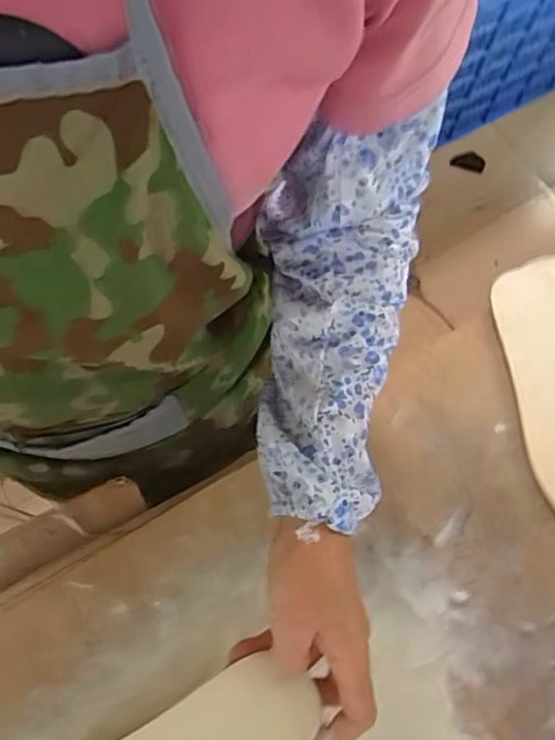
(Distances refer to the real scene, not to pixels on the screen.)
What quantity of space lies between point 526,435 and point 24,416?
1.343 ft

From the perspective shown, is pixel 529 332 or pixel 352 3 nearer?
pixel 352 3

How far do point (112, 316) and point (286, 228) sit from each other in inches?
5.59

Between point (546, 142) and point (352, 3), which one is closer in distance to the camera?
point (352, 3)

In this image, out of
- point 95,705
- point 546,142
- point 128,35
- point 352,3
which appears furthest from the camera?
point 546,142

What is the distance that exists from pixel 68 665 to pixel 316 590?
20.6 centimetres

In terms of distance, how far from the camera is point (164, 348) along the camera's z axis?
0.964 ft

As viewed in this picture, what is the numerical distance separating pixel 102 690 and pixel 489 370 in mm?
422

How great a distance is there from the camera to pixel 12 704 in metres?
0.366

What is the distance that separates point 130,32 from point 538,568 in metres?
0.463

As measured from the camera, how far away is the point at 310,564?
0.983 feet

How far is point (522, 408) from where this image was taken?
0.519 metres

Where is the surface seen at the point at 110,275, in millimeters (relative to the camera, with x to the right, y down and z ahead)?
(-65, -33, 232)

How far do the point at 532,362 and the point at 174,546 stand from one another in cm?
35.7

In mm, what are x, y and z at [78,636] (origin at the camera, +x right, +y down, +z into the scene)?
(-143, 192, 383)

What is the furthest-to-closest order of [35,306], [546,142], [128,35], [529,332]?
1. [546,142]
2. [529,332]
3. [35,306]
4. [128,35]

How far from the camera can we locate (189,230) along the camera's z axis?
23.7 cm

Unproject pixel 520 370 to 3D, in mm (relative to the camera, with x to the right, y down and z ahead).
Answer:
(220, 6, 532)

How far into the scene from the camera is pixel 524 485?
49.6cm

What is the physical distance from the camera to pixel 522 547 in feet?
1.542

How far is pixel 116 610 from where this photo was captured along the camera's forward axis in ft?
1.285

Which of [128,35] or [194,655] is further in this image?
[194,655]

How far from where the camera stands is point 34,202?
8.13 inches
